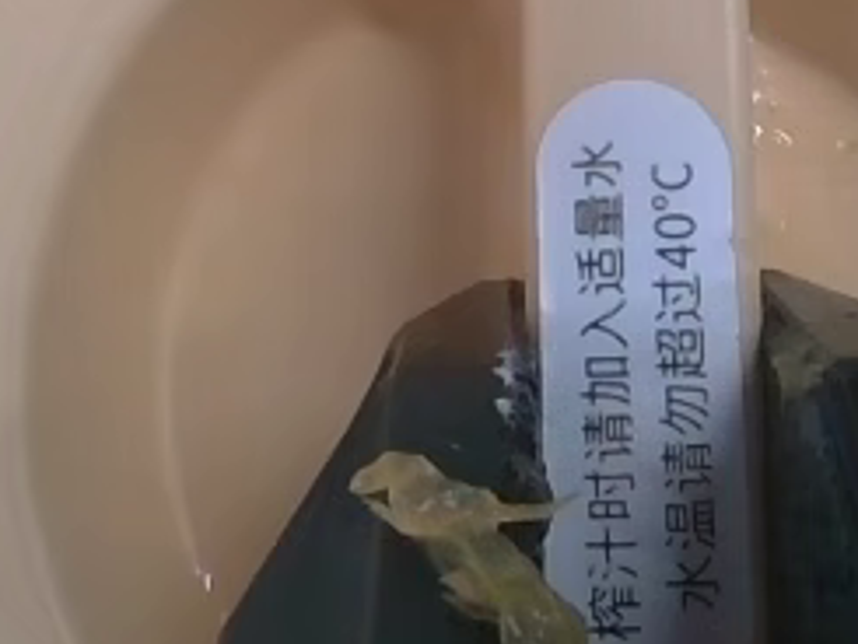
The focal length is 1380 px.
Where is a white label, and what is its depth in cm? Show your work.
Pixel: (646, 428)
Edge pixels: (543, 405), (743, 395)
Size in pixels = sqrt((743 - 543)**2 + (405 - 395)**2) = 200 px
True size ~ 1.3 cm
Depth = focal length * true size / size in pixels = 1380 * 1.3 / 200 = 9.0 cm
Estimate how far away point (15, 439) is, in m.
0.10
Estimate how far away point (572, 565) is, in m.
0.09
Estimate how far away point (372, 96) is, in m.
0.13
